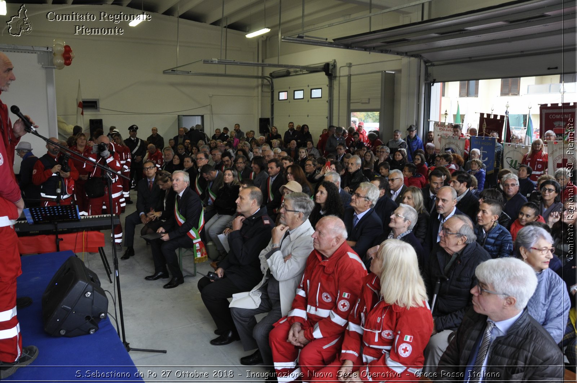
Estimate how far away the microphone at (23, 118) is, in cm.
277.3
